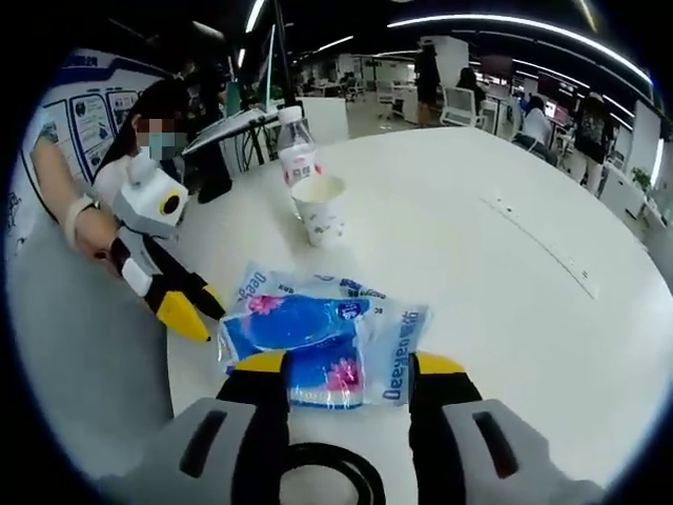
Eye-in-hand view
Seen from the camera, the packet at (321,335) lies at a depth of 6.6 inches.
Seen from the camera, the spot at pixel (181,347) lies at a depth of 8.1 inches.
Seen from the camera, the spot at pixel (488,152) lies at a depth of 22.0 inches.
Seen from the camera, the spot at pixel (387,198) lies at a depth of 14.9 inches.
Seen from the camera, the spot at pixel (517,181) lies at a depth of 16.5 inches.
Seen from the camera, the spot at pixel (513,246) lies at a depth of 10.7 inches.
